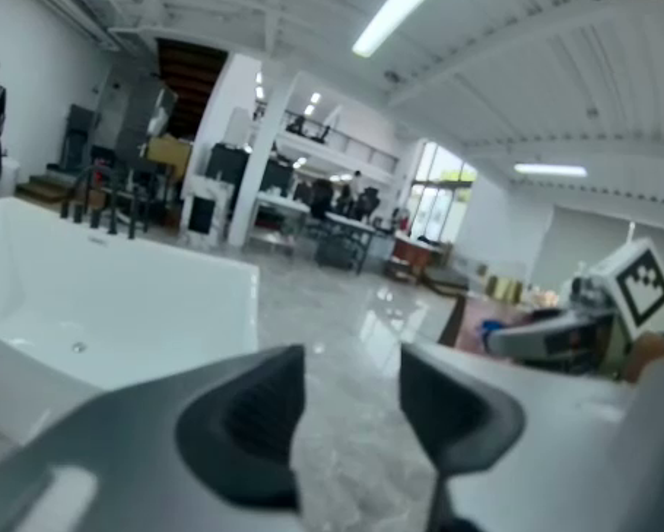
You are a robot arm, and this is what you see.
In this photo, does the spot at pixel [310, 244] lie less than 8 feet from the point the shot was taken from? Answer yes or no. No
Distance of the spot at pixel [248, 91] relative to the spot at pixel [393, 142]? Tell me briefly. Straight line: 15.2 feet.
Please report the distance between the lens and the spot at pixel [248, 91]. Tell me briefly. The camera is 11.7 feet from the spot at pixel [248, 91].
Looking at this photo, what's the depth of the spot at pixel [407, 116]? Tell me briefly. About 9.8 feet from the camera.
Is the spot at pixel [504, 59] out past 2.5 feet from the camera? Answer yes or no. Yes
